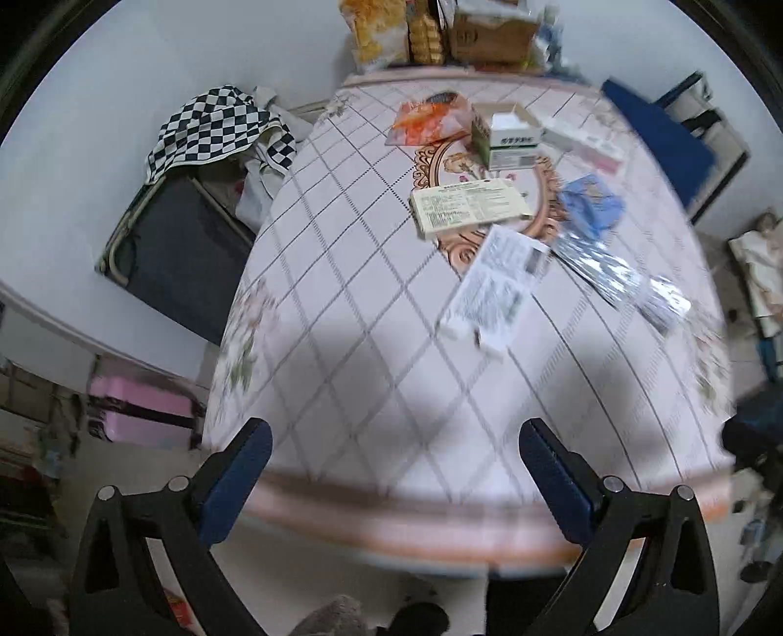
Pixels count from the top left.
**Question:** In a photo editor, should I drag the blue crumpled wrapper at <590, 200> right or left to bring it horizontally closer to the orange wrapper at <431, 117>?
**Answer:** left

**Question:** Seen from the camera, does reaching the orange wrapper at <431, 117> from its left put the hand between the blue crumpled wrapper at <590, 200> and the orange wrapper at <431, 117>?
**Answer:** no

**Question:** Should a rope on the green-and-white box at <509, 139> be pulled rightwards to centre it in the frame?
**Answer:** no

